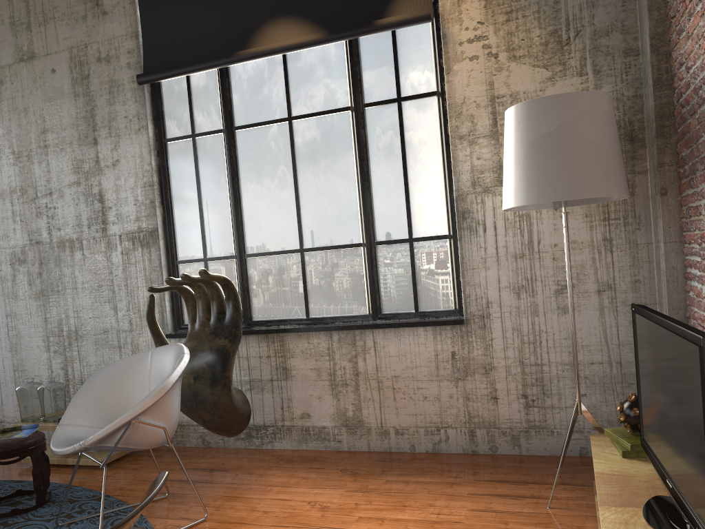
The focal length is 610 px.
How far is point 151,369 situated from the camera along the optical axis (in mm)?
3887

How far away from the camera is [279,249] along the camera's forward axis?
4902mm

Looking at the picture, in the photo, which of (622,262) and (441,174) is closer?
(622,262)

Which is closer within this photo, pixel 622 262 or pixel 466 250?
pixel 622 262

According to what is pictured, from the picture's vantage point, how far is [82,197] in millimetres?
5390

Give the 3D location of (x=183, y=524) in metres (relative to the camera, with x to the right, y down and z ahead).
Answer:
(-0.99, 1.41, 3.58)

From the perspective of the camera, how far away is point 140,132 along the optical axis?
515cm

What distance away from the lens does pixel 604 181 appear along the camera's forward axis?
10.5 feet

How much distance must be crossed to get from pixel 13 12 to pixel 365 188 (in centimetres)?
372

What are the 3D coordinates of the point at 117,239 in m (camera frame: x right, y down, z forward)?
(-2.04, -0.39, 5.30)

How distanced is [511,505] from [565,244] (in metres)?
1.52

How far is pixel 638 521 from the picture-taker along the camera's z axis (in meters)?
2.37

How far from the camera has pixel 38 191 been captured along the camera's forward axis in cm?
555

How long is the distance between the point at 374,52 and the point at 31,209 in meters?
3.44

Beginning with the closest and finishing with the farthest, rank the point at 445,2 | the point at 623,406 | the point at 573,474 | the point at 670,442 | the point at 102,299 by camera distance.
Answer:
the point at 670,442 < the point at 623,406 < the point at 573,474 < the point at 445,2 < the point at 102,299

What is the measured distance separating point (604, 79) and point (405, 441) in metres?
2.85

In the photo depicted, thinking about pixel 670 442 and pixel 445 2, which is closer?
pixel 670 442

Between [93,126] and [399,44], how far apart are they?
2.75 meters

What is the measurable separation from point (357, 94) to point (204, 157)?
55.8 inches

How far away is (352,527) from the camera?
3.35 meters

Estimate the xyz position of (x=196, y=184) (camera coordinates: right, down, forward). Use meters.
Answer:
(-1.31, -0.83, 5.11)

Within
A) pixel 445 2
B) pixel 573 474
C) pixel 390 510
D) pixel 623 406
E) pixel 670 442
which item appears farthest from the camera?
pixel 445 2

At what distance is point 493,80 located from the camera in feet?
13.7
